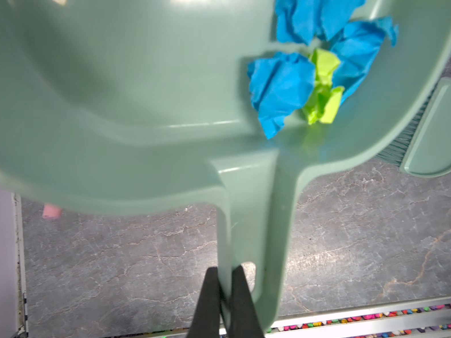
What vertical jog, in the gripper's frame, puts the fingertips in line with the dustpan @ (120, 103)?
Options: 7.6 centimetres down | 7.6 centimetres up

7.6 centimetres up

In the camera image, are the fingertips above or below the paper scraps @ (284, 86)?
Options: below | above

below

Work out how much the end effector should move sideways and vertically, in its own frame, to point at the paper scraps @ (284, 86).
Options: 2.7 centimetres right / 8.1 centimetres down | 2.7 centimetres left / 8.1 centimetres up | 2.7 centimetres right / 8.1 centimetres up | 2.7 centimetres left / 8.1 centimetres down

2.7 centimetres right / 8.1 centimetres up

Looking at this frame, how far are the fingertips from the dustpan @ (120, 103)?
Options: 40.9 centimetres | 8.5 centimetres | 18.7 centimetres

8.5 centimetres

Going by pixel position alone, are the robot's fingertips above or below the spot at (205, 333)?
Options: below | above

above

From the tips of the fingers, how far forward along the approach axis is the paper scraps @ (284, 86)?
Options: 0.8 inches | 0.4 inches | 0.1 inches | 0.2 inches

0.8 inches

